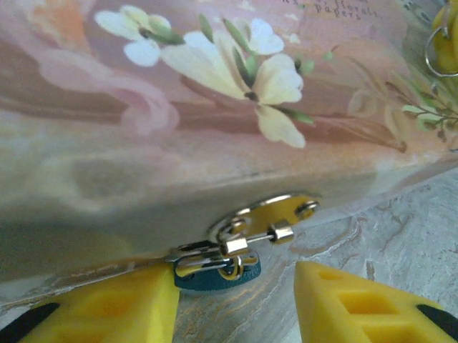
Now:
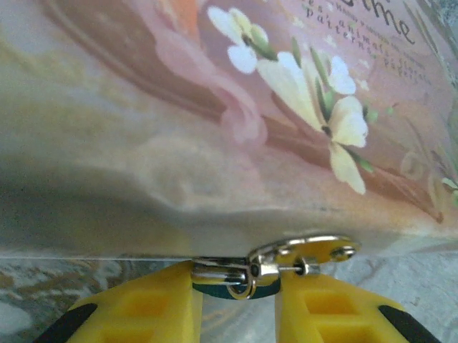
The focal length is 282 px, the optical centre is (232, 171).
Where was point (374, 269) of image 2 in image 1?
[402, 224]
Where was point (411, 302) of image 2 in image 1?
[451, 250]
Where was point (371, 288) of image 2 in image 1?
[403, 243]
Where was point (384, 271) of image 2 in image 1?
[414, 225]
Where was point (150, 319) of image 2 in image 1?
on the gripper
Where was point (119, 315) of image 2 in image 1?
on the gripper
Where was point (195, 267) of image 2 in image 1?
on the gripper
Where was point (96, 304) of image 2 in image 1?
on the gripper
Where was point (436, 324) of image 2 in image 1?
out of view
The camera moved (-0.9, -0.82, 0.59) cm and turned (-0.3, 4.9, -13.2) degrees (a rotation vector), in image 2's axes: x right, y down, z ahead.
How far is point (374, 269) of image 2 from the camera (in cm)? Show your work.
In image 1: (402, 224)
Lens distortion: small
Corrected for the turn = (402, 224) rotated by (0.3, -4.9, 13.2) degrees = (355, 253)
Parallax in x = 355 - 374 = -19 px
Pixels from centre = 355 - 232 = 123 px
Depth = (focal length · move right - pixels from centre · move ahead) / parallax = (282 · (-0.9) - 123 · 0.59) / (-19) = (-253.8 - 72.57) / (-19) = -326.37 / (-19) = 17.2 cm
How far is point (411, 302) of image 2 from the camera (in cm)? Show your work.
In image 1: (451, 250)
Lens distortion: small
Corrected for the turn = (451, 250) rotated by (0.3, -4.9, 13.2) degrees = (393, 287)
Parallax in x = 393 - 411 = -18 px
Pixels from centre = 393 - 232 = 161 px
Depth = (focal length · move right - pixels from centre · move ahead) / parallax = (282 · (-0.9) - 161 · 0.59) / (-18) = (-253.8 - 94.99) / (-18) = -348.79 / (-18) = 19.4 cm
